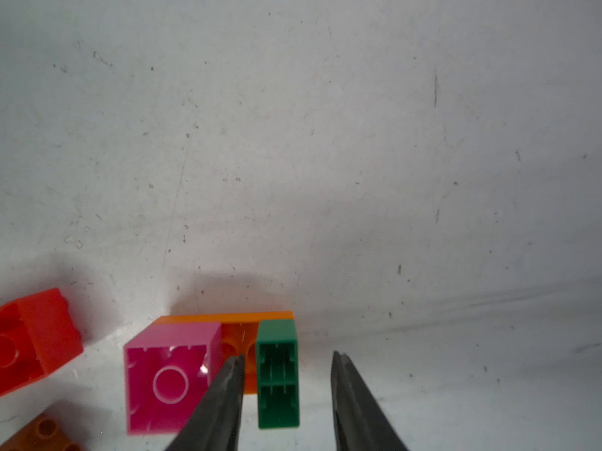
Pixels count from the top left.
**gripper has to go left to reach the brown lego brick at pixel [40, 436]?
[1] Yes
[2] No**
1

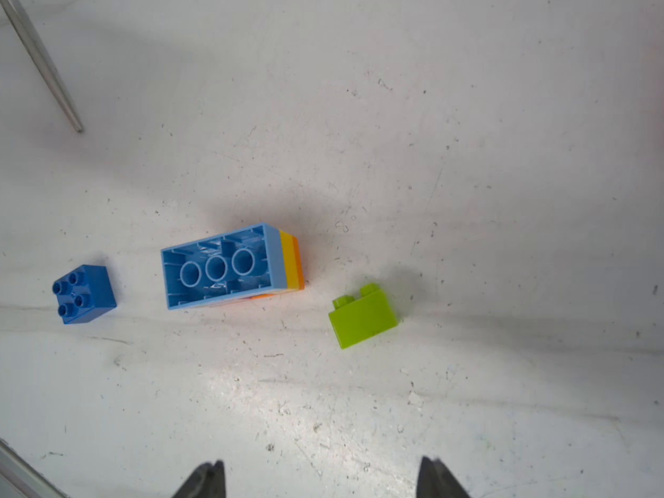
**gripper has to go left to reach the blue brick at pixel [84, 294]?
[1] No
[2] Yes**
2

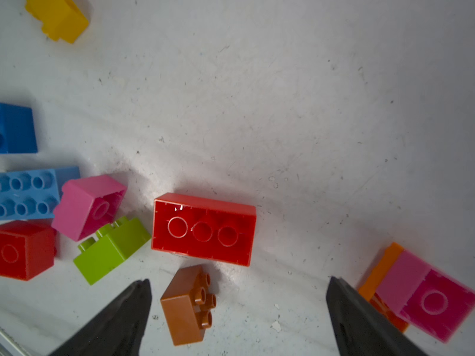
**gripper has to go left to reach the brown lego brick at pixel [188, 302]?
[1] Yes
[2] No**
1

